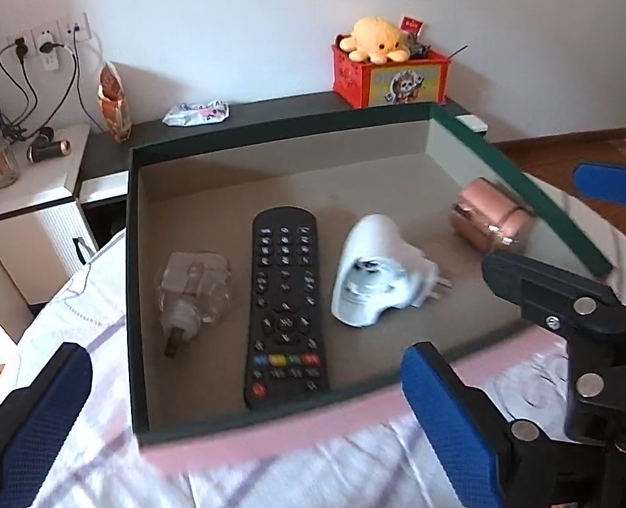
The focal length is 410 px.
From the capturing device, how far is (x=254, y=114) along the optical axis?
113.6cm

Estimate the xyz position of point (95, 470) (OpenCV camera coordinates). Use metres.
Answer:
(-0.107, 0.115, 0.166)

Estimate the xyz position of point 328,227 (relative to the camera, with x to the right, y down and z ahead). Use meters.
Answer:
(0.012, -0.020, 0.305)

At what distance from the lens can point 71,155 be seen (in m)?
0.912

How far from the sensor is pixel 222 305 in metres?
0.240

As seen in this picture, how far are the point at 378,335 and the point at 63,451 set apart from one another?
0.191 meters

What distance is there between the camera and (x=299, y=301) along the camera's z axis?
235 mm

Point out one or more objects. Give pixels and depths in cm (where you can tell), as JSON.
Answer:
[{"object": "white nightstand", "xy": [36, 188], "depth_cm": 81.7}, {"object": "rose-gold cylinder", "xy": [490, 221], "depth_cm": 26.2}, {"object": "white plug adapter", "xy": [375, 274], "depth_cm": 22.9}, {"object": "shallow green-rimmed box", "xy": [135, 293], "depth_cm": 19.7}, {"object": "black remote", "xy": [286, 306], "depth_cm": 23.1}, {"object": "clear glass bottle", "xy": [194, 290]}]

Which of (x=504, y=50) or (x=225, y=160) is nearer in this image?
(x=225, y=160)

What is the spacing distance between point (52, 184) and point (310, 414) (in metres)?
0.945

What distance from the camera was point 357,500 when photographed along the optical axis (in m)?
0.170

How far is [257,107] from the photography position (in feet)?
3.832

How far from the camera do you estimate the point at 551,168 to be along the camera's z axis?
1.727m

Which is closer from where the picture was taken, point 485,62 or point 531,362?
point 531,362

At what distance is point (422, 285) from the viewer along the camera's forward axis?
230 mm

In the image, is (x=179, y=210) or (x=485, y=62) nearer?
(x=179, y=210)

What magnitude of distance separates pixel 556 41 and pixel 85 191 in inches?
77.81

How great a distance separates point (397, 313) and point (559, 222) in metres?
0.132
